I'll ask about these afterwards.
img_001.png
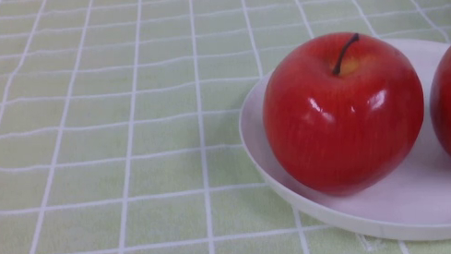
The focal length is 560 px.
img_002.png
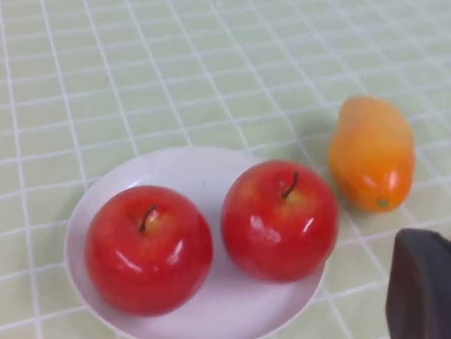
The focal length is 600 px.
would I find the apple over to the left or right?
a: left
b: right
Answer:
a
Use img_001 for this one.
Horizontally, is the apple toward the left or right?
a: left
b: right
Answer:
b
